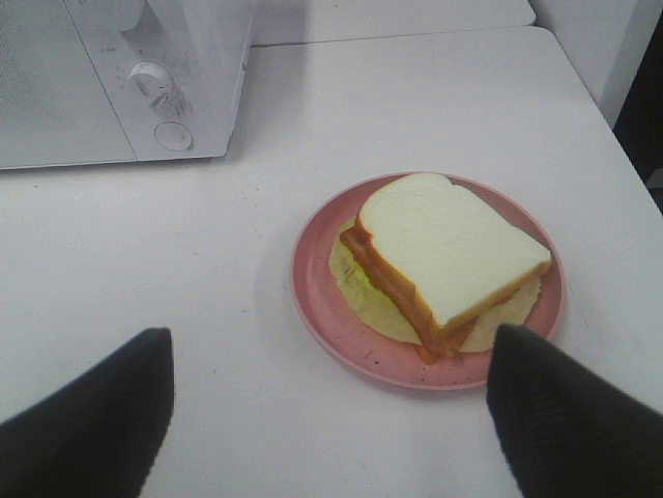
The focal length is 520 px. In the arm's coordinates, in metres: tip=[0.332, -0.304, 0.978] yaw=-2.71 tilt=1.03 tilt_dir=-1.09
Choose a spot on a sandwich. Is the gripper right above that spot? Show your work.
Sandwich: pixel (445, 254)
Spot straight below the gripper: below the image
Offset right in the image ≈ 0.074 m
Offset up in the image ≈ 0.170 m
Image right, in the arm's axes = (cos(yaw), sin(yaw)) = (cos(-2.71), sin(-2.71)) = (-0.908, -0.418)
Image up, in the arm's axes = (-sin(yaw), cos(yaw)) = (0.418, -0.908)
Move = offset right × image right + offset up × image up = 0.074 × (-0.908, -0.418) + 0.170 × (0.418, -0.908) = (0.004, -0.185) m
Target = tip + move = (0.332, -0.304) + (0.004, -0.185) = (0.336, -0.489) m
Length of the move = √(0.004² + (-0.185)²) = 0.185 m
Lined up (within 0.02 m)? 0.185 ≥ 0.02, so no
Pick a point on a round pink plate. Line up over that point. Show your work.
Round pink plate: pixel (321, 296)
Spot straight below the gripper: below the image
Offset right in the image ≈ -0.022 m
Offset up in the image ≈ 0.171 m
Image right, in the arm's axes = (cos(yaw), sin(yaw)) = (cos(-2.71), sin(-2.71)) = (-0.908, -0.418)
Image up, in the arm's axes = (-sin(yaw), cos(yaw)) = (0.418, -0.908)
Move = offset right × image right + offset up × image up = -0.022 × (-0.908, -0.418) + 0.171 × (0.418, -0.908) = (0.091, -0.146) m
Target = tip + move = (0.332, -0.304) + (0.091, -0.146) = (0.423, -0.450) m
Length of the move = √(0.091² + (-0.146)²) = 0.172 m
Lined up already (within 0.02 m)? 0.172 ≥ 0.02, so no
